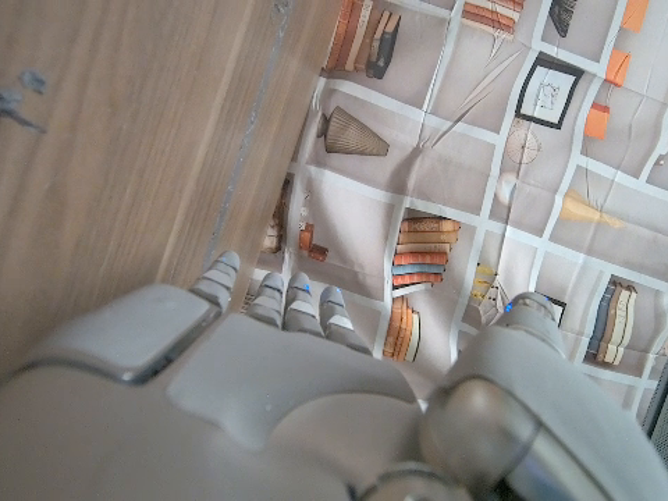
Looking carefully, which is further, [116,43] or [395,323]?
[395,323]

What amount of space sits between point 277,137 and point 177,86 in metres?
0.250

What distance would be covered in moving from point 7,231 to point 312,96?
52.4 cm

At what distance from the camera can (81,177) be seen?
13.1 cm

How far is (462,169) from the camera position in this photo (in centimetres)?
57.7

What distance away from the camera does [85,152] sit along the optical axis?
129 millimetres

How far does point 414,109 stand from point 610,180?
40.7cm

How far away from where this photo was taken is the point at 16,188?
0.106 metres

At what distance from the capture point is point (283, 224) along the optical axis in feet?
1.897

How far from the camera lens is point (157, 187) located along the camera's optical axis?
0.186m

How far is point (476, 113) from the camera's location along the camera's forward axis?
1.913 feet

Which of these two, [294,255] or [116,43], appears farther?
[294,255]

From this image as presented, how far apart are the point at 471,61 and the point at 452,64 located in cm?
3.4

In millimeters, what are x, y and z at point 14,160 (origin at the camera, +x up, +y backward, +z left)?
(26, -103, 102)

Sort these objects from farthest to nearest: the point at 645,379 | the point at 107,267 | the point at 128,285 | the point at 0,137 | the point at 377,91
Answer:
the point at 645,379 → the point at 377,91 → the point at 128,285 → the point at 107,267 → the point at 0,137

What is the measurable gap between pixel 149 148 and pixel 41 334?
9.4 cm

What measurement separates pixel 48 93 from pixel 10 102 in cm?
1.5

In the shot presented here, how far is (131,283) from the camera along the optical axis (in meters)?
0.191

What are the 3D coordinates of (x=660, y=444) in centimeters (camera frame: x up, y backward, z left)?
(-67.4, -110.2, -122.5)

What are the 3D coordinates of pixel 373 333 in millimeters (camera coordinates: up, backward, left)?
(-150, -596, -78)

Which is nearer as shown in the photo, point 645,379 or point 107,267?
point 107,267

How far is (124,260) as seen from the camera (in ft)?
0.581

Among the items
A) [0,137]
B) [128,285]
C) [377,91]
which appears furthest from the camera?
[377,91]
